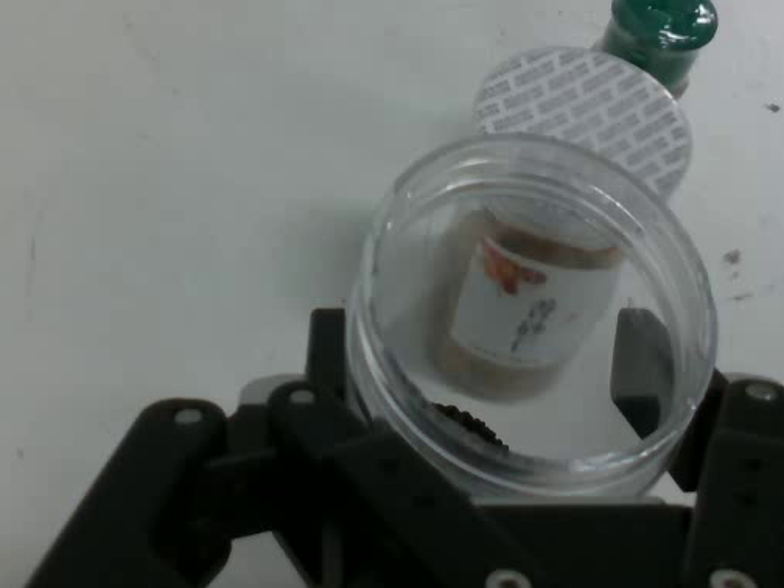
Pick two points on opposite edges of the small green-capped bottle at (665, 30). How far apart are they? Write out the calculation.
Real size ≈ 3.3 cm
Opposite edges: (612, 2), (699, 49)
Apparent size = √((699 - 612)² + (49 - 2)²) = 99 px
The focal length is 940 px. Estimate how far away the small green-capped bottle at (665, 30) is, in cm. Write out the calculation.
Depth = focal length · real size / apparent size = 940 · 3.3 / 99 = 31.3 cm
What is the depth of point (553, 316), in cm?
29.6
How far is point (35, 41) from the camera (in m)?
0.44
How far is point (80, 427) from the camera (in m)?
0.33
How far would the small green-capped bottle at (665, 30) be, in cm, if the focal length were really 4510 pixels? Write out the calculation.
Depth = focal length · real size / apparent size = 4510 · 3.3 / 99 = 150.3 cm
